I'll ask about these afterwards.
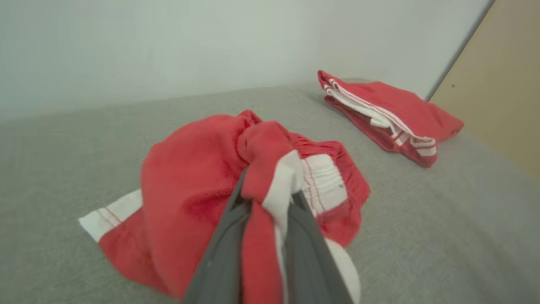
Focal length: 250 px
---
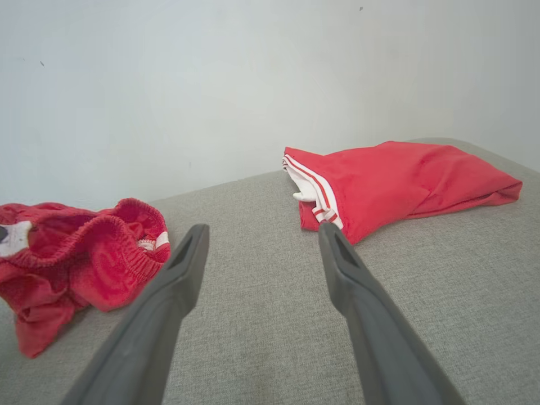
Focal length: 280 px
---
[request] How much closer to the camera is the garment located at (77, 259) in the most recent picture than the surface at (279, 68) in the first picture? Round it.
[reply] 36 centimeters
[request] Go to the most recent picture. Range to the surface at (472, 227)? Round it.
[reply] around 23 centimeters
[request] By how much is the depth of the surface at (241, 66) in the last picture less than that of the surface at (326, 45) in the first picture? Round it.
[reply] 10 centimeters
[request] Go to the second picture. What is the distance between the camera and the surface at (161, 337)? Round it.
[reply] around 7 centimeters
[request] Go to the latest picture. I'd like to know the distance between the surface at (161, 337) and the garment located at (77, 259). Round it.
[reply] around 20 centimeters
